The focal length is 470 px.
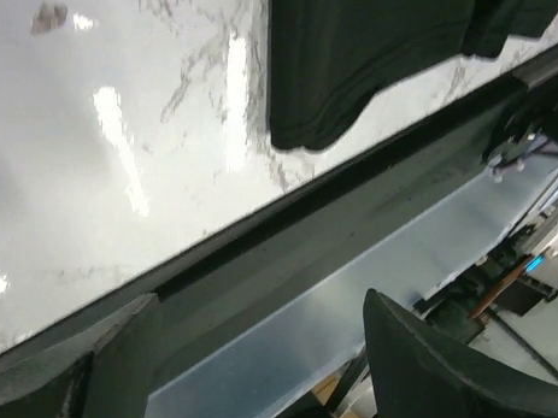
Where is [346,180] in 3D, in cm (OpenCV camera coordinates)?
(4.5, -1.9, 31.9)

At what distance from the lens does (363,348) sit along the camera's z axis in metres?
0.836

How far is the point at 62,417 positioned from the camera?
0.245ft

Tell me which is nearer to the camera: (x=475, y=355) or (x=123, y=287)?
(x=475, y=355)

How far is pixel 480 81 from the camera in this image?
0.350 metres

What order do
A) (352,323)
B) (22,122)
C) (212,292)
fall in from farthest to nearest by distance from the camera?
(352,323) → (212,292) → (22,122)

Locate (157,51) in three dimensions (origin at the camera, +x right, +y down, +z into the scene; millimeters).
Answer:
(-40, -51, 155)

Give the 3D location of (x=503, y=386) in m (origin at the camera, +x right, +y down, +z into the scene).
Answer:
(0.037, 0.029, 0.076)

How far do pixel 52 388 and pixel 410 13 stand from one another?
0.213m

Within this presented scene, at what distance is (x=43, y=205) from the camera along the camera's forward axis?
16.7 centimetres

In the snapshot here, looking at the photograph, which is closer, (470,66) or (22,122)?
(22,122)

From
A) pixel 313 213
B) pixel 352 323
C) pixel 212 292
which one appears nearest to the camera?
pixel 212 292

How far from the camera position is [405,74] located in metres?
0.254

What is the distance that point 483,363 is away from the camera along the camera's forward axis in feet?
0.294

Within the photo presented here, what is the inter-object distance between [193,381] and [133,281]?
0.583 ft

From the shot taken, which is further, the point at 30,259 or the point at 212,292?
the point at 212,292

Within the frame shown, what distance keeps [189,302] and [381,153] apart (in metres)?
0.162

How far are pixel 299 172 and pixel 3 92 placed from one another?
0.166 metres

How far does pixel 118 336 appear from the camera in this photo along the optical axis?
0.104 metres

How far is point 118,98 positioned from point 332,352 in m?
0.590

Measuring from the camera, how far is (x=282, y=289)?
366 mm

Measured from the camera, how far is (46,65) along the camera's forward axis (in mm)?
134
